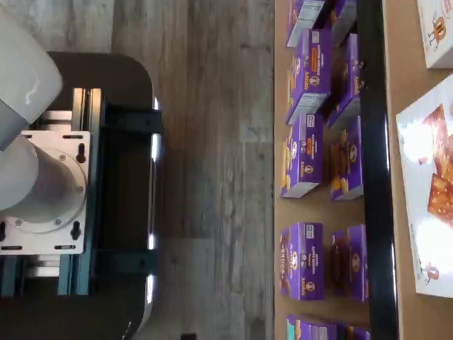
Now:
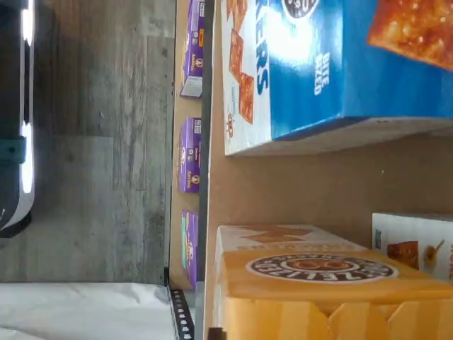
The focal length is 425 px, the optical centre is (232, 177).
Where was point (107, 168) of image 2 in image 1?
[209, 270]
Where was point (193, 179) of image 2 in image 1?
[307, 286]
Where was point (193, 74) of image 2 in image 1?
[303, 180]
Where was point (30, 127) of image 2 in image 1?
[152, 237]
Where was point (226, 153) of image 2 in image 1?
[418, 291]
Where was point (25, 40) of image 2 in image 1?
[153, 159]
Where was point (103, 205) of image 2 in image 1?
[205, 308]
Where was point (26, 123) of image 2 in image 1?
[150, 235]
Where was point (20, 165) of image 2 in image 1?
[147, 277]
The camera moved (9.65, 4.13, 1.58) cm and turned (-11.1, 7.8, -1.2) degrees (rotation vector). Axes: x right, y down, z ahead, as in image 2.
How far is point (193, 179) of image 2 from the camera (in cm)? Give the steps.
Match in image 1: (307, 286)
Lens distortion: small
Without the rotation = (307, 286) rotated by (11.1, -7.8, 1.2) degrees = (246, 201)
Parallax in x = 246 - 193 = 53 px
Pixels from centre = 246 - 232 = 14 px
Depth = (focal length * move right - pixels from centre * move ahead) / parallax = (425 * 9.65 - 14 * 1.58) / 53 = (4101.25 - 22.12) / 53 = 4079.13 / 53 = 77.0 cm
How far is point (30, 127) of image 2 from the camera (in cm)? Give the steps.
Match in image 1: (152, 237)
Lens distortion: small
Without the rotation = (152, 237) rotated by (11.1, -7.8, 1.2) degrees = (90, 152)
Parallax in x = 90 - 30 = 60 px
Pixels from centre = 90 - 232 = -142 px
Depth = (focal length * move right - pixels from centre * move ahead) / parallax = (425 * 9.65 - (-142) * 1.58) / 60 = (4101.25 - (-224.36)) / 60 = 4325.61 / 60 = 72.1 cm
